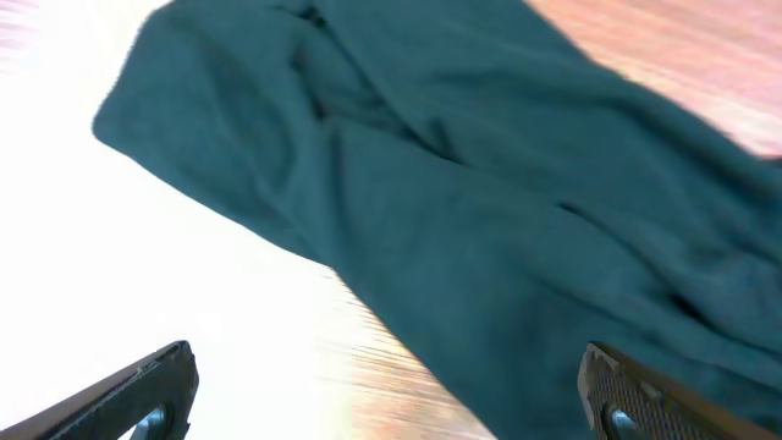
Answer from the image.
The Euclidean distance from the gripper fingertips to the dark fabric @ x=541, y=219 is 20.4 cm.
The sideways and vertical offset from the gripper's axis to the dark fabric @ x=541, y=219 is 10.2 cm to the right and 4.5 cm down.
